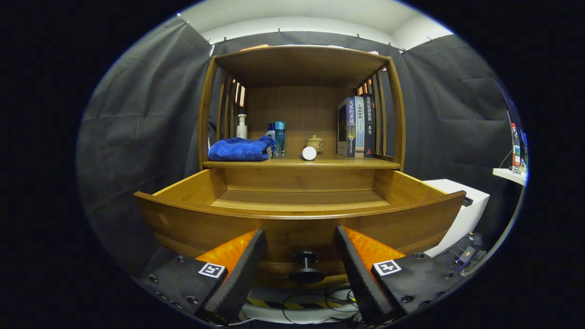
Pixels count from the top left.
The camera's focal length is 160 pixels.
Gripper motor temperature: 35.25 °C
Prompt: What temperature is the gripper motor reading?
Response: The gripper motor is reading 35.25 °C.

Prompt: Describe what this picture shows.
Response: A two-fingered gripper faces a wooden cabinet with an open, empty-looking drawer and a shelf above it holding a blue cloth, bottles, books and a few small items.

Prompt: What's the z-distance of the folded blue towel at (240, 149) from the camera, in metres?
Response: Close to 0.392 meters.

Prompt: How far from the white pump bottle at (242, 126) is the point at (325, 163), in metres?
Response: Looks like 0.400 meters.

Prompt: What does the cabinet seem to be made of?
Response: Brown wood

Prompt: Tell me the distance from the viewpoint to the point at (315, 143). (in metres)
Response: That's 0.613 meters.

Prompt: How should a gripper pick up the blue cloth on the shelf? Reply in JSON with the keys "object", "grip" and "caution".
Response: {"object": "blue cloth", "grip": "pinch a raised fold and lift slowly", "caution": "avoid knocking the bottles next to it"}

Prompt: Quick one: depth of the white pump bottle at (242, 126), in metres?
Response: It's 0.597 meters away.

